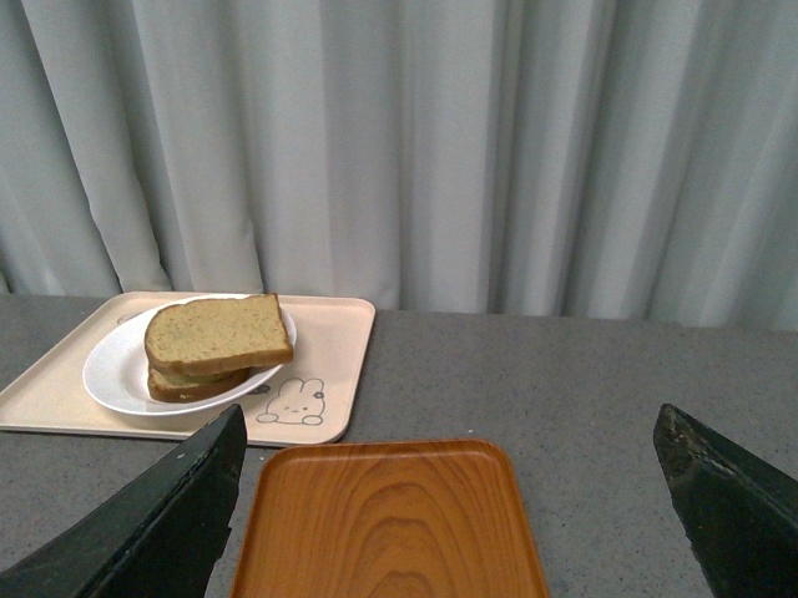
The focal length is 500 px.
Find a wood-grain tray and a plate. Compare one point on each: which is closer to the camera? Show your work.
Wood-grain tray: pixel (383, 517), depth ~ 40.1 cm
Plate: pixel (115, 370), depth ~ 56.3 cm
Compare the depths: 40.1 < 56.3
Answer: wood-grain tray
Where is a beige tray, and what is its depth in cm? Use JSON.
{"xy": [48, 399], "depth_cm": 52.3}
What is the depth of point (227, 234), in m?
0.632
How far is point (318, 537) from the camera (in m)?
0.387
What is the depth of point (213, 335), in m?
0.497
